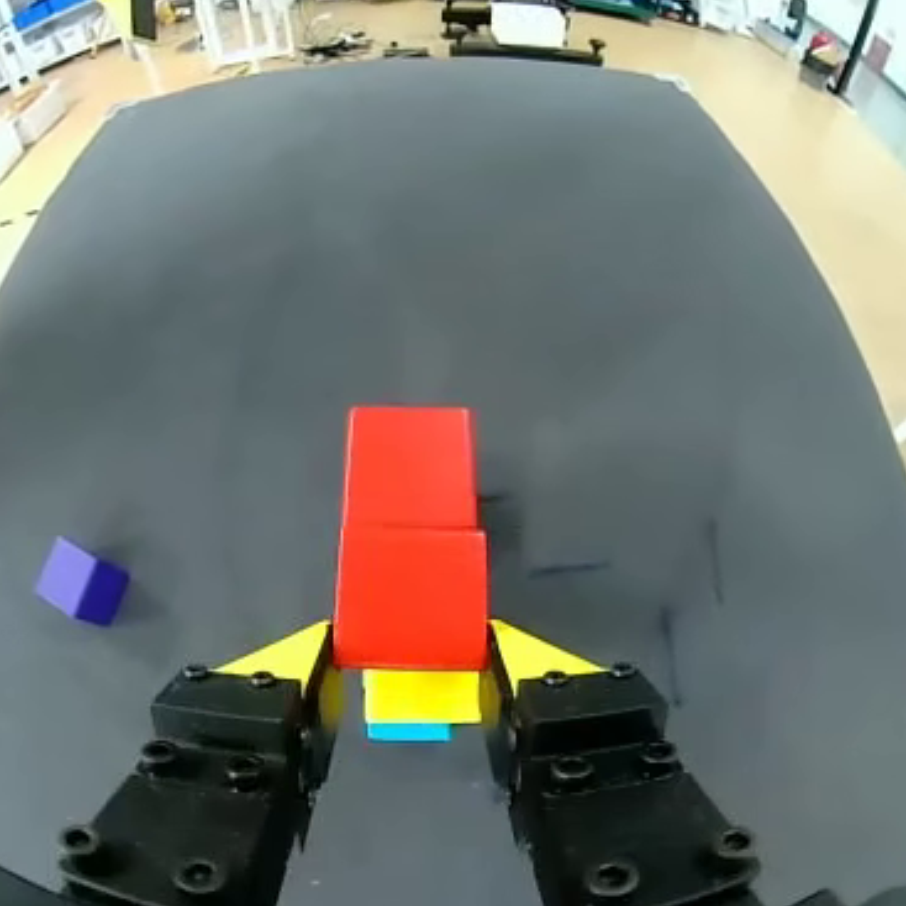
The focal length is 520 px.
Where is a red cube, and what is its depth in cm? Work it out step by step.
Position in the image: (408, 586)
Endpoints: (337, 596), (485, 600)
Span in pixels = √((485 − 337)² + (600 − 596)²) = 148 px
Real span ≈ 2.9 cm
Distance from the camera = focal length × real span / span in pixels = 520 × 2.9 / 148 = 10.2 cm
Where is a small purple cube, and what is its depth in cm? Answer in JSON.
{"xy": [85, 586], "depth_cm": 18.7}
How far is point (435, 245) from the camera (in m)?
0.32
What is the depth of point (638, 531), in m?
0.23
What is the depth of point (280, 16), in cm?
196.1
